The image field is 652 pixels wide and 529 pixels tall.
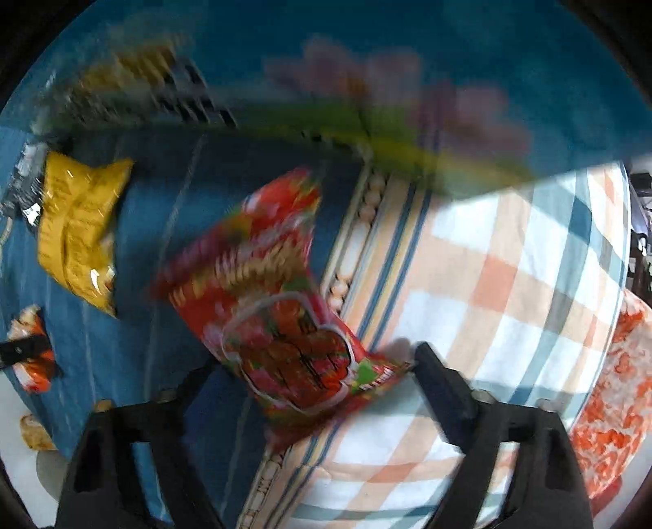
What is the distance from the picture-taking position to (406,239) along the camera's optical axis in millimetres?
111

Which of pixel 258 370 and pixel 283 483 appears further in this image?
pixel 283 483

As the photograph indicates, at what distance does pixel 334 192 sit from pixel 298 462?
0.156 m

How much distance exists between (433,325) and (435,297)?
0.014 m

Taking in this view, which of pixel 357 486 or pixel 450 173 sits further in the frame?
pixel 357 486

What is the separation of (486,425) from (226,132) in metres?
0.154

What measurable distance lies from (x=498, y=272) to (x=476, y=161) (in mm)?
77

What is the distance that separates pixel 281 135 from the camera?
0.314 ft

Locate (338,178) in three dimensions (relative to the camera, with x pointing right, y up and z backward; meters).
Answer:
(0.007, 0.044, -0.107)

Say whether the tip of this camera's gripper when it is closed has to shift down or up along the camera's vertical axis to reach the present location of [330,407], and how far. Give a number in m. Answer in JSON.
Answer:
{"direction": "down", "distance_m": 0.024}

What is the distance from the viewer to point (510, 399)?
0.409 ft

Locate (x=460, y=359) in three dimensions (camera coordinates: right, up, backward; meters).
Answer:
(0.076, -0.046, -0.119)

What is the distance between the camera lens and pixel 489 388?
12.2 centimetres

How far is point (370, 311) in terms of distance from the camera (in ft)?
0.375

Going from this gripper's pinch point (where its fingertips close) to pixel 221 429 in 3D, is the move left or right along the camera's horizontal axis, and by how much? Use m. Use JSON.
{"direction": "left", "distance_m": 0.062}

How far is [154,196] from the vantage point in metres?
0.103

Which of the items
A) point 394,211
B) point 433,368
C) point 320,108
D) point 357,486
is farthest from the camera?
point 357,486

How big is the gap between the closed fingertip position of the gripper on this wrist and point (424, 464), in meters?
0.119

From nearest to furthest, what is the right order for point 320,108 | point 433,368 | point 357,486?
1. point 320,108
2. point 433,368
3. point 357,486

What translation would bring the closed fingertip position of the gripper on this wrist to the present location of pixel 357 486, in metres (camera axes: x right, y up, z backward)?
(0.023, -0.113, -0.001)

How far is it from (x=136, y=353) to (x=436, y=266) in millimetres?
171

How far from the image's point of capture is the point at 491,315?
0.116 meters

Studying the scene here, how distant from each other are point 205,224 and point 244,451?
0.135 metres

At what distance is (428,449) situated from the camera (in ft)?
0.417

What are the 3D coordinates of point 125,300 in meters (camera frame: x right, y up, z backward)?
(-0.111, -0.014, -0.109)

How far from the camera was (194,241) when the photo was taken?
10.7 centimetres
